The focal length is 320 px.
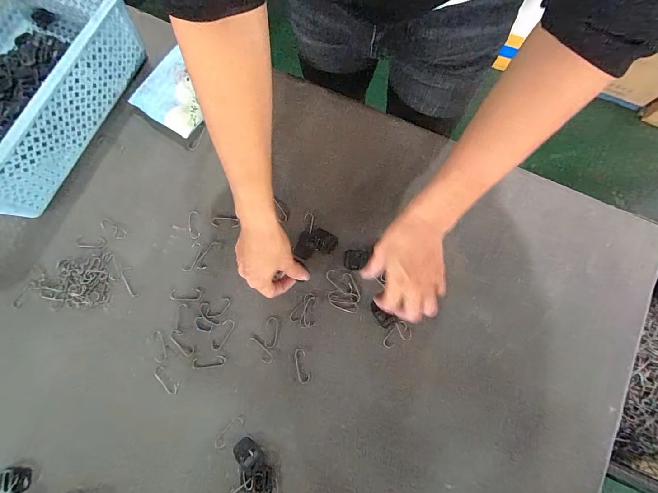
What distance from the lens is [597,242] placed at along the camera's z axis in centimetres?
45.4

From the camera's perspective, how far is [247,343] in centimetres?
43.1

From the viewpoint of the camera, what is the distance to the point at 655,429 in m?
0.497

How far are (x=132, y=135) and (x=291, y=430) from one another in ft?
1.635

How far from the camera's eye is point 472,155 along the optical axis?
287 mm

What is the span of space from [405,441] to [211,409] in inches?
9.91

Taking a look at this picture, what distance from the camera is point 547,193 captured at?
0.467m

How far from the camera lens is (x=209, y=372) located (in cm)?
42.5

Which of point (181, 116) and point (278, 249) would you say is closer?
point (278, 249)

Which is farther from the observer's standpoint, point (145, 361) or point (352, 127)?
point (352, 127)

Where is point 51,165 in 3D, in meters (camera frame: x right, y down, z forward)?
(-0.389, -0.114, 0.447)

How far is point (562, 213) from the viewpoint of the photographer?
18.28 inches

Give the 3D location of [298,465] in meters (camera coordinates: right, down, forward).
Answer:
(-0.038, 0.277, 0.403)

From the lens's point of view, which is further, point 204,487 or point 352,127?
point 352,127

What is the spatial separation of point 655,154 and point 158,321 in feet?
5.819

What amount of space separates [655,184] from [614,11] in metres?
1.467

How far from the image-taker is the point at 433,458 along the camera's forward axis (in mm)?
401

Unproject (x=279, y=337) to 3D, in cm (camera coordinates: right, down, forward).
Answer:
(-6.7, 12.3, 43.3)

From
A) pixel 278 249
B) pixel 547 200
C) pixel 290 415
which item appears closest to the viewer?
pixel 278 249

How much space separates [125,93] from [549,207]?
26.90 inches

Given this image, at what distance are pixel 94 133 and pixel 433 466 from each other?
67.7cm

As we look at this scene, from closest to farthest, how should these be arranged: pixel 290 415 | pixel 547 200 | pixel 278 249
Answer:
1. pixel 278 249
2. pixel 290 415
3. pixel 547 200

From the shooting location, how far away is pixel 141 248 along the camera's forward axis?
461 mm
